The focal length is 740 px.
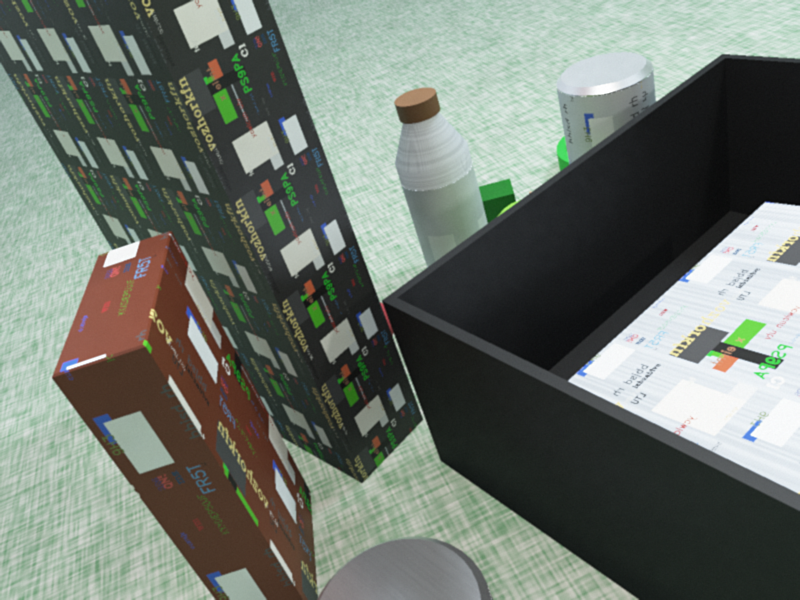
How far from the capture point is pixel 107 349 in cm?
26.9

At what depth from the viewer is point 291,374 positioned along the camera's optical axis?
40.6cm

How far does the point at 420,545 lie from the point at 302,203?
172mm

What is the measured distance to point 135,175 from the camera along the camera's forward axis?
385 mm

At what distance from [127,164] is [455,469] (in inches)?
9.59

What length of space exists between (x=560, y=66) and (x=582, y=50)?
0.05m

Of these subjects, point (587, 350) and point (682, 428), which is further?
point (587, 350)

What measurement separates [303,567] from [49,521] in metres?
0.21

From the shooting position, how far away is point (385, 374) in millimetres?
429

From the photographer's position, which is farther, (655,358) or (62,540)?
(62,540)

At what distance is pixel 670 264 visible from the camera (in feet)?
1.69

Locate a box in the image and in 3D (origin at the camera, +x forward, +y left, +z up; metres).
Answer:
[188, 424], at (0.286, 0.082, -0.048)

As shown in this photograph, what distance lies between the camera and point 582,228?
0.44 meters

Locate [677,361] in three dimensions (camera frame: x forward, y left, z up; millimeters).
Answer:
(360, -135, -30)

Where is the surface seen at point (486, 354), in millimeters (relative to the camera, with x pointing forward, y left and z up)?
(314, -37, -23)

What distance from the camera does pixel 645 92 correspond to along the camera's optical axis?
0.50 meters

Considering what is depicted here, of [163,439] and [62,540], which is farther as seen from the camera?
[62,540]

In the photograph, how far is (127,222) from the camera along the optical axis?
437mm
